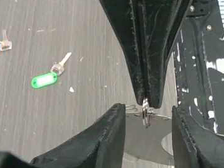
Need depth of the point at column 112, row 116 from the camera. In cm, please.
12.2 cm
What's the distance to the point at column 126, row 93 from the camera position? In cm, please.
48.6 cm
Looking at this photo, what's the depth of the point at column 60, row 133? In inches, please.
18.8 in
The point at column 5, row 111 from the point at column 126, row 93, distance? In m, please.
0.218 m
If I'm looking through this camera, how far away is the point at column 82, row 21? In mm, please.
565 mm
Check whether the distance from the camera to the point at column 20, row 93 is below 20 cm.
no
